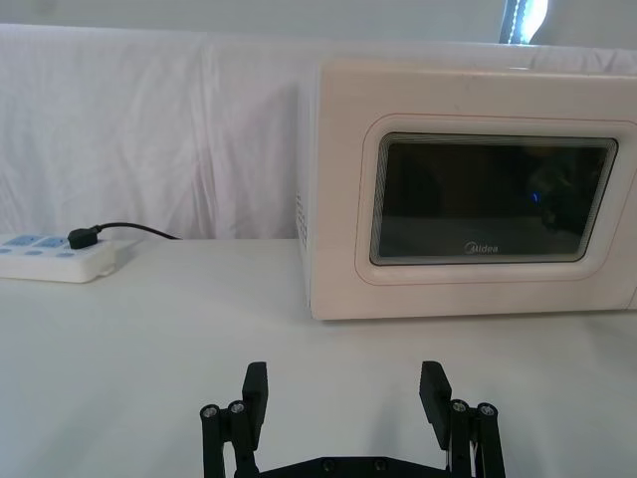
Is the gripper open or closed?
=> The gripper is open.
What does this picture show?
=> It shows a gripper in front of a light-colored microwave on a white surface, with a power strip to the left.
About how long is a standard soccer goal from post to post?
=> A standard full-size soccer goal is about 7.32 meters wide between the posts.
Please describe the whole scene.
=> A pale pinkish Midea microwave with a dark window stands on a white surface, with a white power strip and a black plug off to the left. White fabric hangs behind them. The black jaws of a gripper reach in from the bottom of the view.
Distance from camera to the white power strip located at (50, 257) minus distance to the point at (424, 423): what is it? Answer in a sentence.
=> In this image, the white power strip located at (50, 257) is behind the point at (424, 423) by roughly 0.166 meters.
